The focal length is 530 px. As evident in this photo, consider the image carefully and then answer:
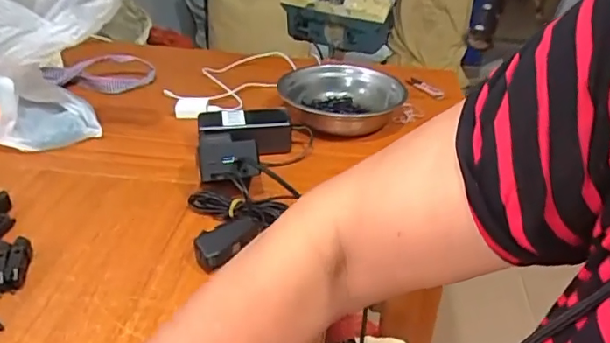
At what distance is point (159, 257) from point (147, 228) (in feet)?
0.166

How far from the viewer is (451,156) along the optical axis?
0.822 feet

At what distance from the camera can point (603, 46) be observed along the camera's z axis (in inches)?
7.76

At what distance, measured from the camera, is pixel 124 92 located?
92.1 cm

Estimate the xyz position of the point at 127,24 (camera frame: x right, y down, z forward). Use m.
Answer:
(-0.443, -0.367, 1.350)

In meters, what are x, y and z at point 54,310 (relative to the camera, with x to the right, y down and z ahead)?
(-0.235, 0.130, 0.511)

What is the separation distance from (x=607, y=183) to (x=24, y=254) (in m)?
0.533

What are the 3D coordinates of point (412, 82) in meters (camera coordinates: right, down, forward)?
(0.204, -0.168, 0.989)

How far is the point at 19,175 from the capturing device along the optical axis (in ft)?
2.273

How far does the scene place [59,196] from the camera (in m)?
0.661

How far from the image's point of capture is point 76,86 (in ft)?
3.006

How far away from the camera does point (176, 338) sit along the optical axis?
0.300m

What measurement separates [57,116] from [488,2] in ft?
7.253

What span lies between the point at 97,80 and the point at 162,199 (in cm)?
35.4

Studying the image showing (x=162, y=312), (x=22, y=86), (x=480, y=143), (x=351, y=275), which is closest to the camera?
(x=480, y=143)

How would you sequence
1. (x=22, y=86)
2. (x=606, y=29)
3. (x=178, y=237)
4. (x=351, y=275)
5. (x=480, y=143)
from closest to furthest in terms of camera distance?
1. (x=606, y=29)
2. (x=480, y=143)
3. (x=351, y=275)
4. (x=178, y=237)
5. (x=22, y=86)

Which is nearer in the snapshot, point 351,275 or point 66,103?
point 351,275

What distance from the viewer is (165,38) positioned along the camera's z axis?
2069 mm

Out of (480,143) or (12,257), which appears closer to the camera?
(480,143)

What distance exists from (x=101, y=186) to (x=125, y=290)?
194 mm

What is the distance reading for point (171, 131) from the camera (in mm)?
820

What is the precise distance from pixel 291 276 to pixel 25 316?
0.332 m

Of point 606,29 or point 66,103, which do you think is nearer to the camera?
point 606,29
